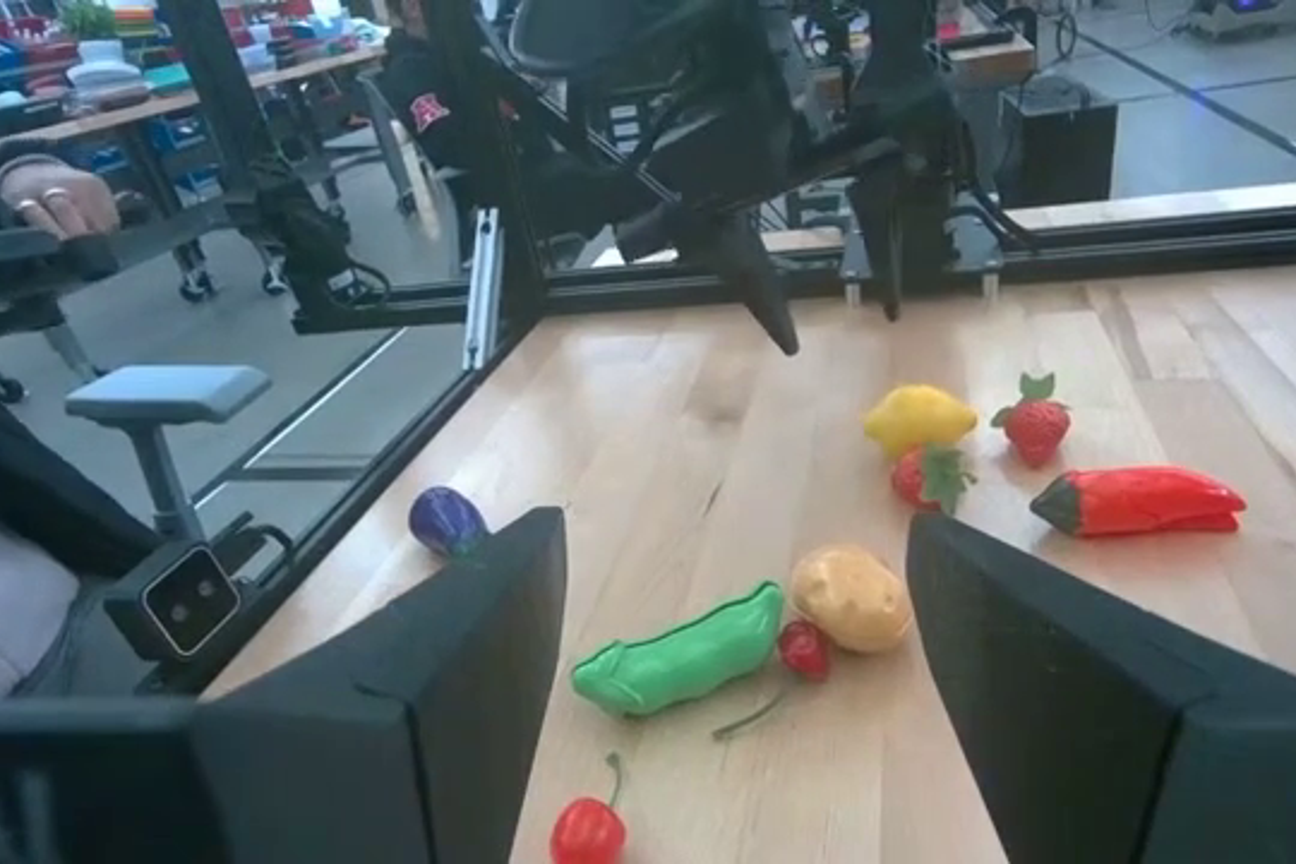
The distance from the camera to the pea pod near (642,675) comes out to 313mm.
The Euclidean distance from the red pepper near (1143,500) to the tan potato near (850,598) measures 151mm.
The yellow lemon near (920,416) lies at roughly 419mm from the camera.
Side to side, the width of the tan potato near (850,598) is about 51mm.
The red pepper near (1143,500) has a depth from the camera of 352mm.
The maximum extent of the yellow lemon near (920,416) is roughly 56mm.
A grasp on the yellow lemon near (920,416) requires a jaw opening of about 34mm.
